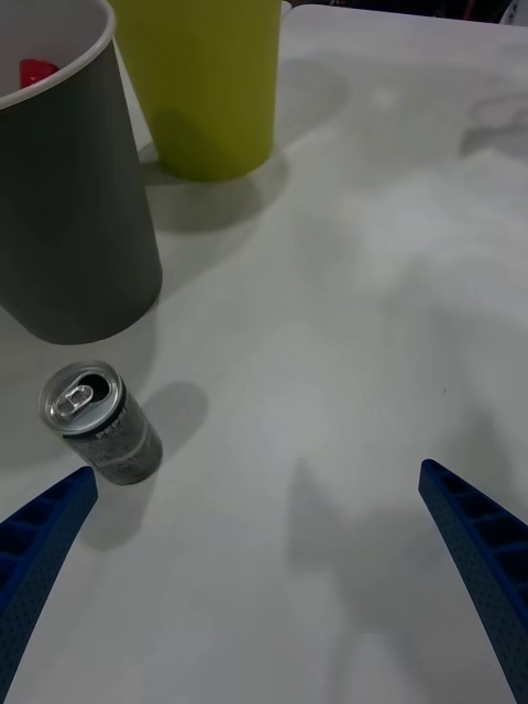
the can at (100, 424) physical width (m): 0.050
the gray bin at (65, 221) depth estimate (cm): 29.9
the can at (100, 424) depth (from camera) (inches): 10.2
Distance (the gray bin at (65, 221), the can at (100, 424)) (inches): 5.7
